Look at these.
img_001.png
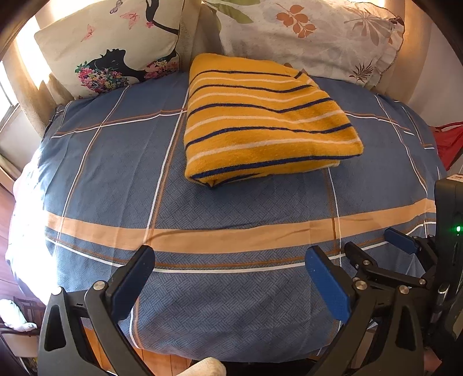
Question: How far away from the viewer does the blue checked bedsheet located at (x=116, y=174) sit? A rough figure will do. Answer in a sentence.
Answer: The z-distance from the camera to the blue checked bedsheet located at (x=116, y=174) is 220 mm.

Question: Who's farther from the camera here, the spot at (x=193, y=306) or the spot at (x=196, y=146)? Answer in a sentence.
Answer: Ranking the spot at (x=193, y=306) and the spot at (x=196, y=146) by depth, the farther comes out as the spot at (x=196, y=146).

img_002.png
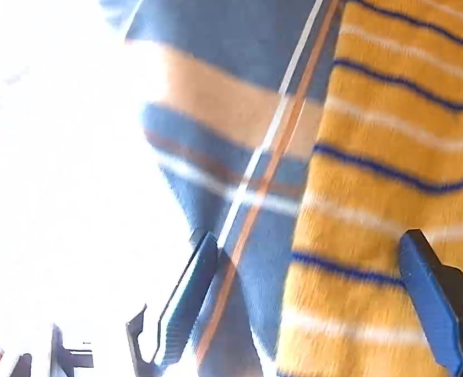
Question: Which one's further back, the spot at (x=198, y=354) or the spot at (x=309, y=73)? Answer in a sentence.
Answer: Depth comparison of the spot at (x=198, y=354) and the spot at (x=309, y=73): the farther is the spot at (x=309, y=73).

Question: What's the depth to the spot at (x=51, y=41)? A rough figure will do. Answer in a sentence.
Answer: The spot at (x=51, y=41) appears at a camera distance of 164 mm.

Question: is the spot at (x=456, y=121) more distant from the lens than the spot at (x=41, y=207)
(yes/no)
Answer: no

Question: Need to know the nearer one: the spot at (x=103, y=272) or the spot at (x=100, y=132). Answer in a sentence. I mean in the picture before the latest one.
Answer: In the depth comparison of the spot at (x=103, y=272) and the spot at (x=100, y=132), the closer one is the spot at (x=103, y=272).

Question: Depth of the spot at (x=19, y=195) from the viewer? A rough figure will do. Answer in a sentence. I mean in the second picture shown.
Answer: From where the picture was taken, the spot at (x=19, y=195) is about 142 mm away.

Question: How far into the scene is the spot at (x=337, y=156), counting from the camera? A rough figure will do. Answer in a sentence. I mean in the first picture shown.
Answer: The depth at the spot at (x=337, y=156) is 175 mm.

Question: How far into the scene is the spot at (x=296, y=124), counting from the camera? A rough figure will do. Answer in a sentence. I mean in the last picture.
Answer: The z-distance from the camera to the spot at (x=296, y=124) is 132 mm.

